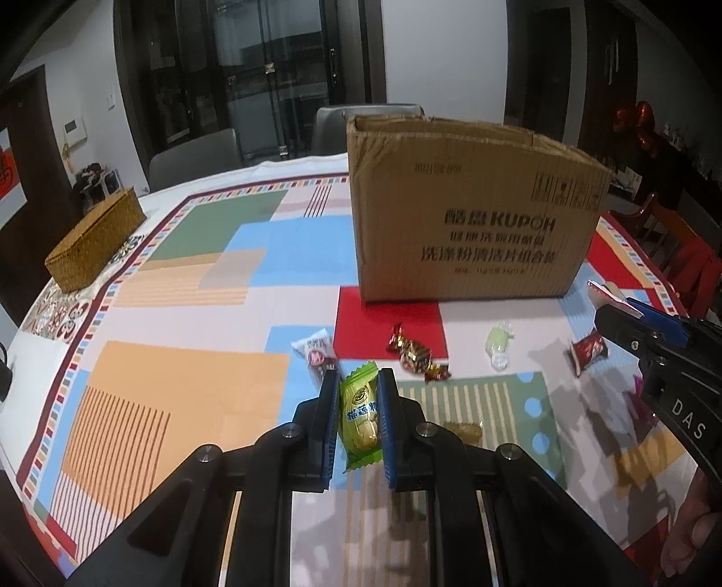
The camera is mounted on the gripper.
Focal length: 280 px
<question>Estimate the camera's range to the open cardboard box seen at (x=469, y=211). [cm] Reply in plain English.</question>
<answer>18.7 centimetres from the camera.</answer>
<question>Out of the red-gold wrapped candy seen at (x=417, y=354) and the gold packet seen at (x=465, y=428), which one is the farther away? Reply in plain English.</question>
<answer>The red-gold wrapped candy is more distant.</answer>
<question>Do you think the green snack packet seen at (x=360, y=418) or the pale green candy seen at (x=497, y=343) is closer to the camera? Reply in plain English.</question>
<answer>That would be the green snack packet.</answer>
